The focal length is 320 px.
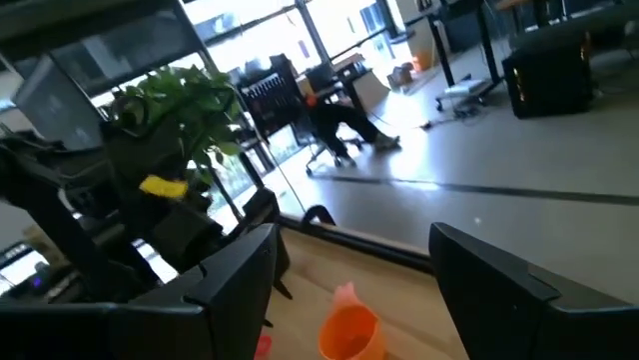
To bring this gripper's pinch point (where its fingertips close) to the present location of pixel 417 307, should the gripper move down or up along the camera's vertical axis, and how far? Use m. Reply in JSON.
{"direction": "down", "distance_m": 0.154}

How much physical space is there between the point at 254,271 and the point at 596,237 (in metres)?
1.869

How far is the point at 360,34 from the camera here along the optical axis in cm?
444.9

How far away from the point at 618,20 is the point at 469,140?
4.903 ft

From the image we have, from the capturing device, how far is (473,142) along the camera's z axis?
2.765m

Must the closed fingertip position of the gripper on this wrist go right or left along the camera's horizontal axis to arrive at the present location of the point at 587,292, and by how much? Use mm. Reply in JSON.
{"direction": "right", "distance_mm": 41}

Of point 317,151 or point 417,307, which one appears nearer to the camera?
point 417,307

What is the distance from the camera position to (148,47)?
340.2cm

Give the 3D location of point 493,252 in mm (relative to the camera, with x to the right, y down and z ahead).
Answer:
(43, 18, 81)

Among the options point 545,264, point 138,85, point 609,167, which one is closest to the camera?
point 138,85

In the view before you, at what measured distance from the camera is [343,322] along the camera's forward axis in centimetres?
42.4

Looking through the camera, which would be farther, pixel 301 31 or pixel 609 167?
pixel 301 31

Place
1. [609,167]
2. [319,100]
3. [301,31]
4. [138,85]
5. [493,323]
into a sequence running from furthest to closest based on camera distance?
[301,31], [319,100], [609,167], [138,85], [493,323]

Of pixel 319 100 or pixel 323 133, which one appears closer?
pixel 319 100

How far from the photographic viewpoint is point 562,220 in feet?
5.319

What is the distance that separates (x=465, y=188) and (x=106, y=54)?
11.744 feet

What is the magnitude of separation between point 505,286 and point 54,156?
0.522 m

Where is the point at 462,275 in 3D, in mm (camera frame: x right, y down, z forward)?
(36, 25, 84)

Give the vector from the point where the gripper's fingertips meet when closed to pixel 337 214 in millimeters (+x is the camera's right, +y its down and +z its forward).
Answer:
(100, 266, 2641)

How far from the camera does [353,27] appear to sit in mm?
4388

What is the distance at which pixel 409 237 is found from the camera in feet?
6.765

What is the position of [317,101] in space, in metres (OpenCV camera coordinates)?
(-0.074, -0.740, 3.009)

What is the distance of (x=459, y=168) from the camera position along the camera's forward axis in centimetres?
250.5

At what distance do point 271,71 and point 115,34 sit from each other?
6.355 feet

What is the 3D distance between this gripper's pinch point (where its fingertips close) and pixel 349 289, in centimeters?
38.9

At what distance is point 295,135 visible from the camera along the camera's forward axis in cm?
384.5

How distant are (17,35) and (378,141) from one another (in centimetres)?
336.4
